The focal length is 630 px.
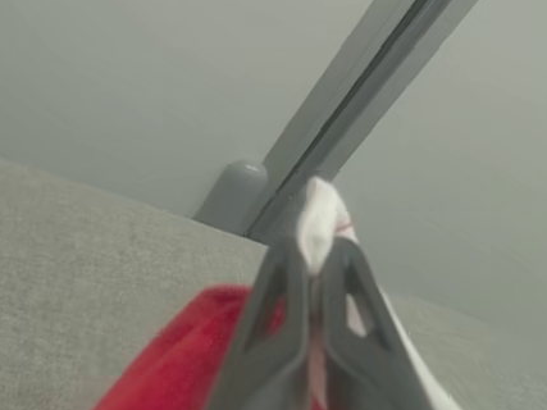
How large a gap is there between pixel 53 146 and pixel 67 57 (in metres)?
0.078

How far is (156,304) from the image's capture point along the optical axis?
195mm

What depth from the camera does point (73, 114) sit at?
1.610ft

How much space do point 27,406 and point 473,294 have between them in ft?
1.953

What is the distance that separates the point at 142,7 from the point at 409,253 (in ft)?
1.135

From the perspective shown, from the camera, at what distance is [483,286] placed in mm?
666

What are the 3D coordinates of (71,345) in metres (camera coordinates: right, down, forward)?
(-0.052, 0.036, 0.166)

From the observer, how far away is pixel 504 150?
552mm

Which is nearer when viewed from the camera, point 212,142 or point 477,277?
point 212,142

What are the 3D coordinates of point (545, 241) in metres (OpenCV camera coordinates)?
(0.279, 0.038, 0.626)

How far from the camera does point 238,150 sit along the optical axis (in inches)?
20.62

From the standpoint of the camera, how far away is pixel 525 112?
1.731 feet

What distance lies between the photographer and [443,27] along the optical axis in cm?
47.7

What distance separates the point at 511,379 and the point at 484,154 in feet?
1.036

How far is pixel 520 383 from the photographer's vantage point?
27.9 cm

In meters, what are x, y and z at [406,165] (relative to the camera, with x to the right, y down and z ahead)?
(0.120, -0.034, 0.559)

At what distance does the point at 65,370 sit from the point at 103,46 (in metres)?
0.343

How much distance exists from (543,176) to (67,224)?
490 millimetres

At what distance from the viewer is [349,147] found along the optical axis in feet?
1.780
